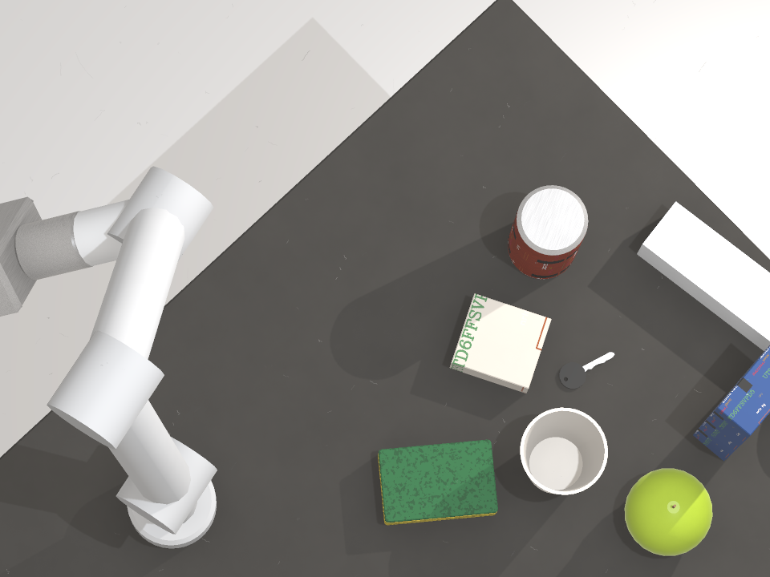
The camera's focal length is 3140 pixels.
which is deeper the box at column 500, row 343 or pixel column 90, row 429
(A) pixel column 90, row 429
(B) the box at column 500, row 343

(B)

How far does the camera sit from the cup at column 564, row 451?
(A) 5.4 metres
(B) 17.5 metres
(C) 3.0 metres
(D) 9.7 metres

(C)

how far is the cup at column 564, row 451 from pixel column 90, row 429 in real life
(A) 0.7 metres
(B) 0.3 metres
(C) 0.5 metres

(A)

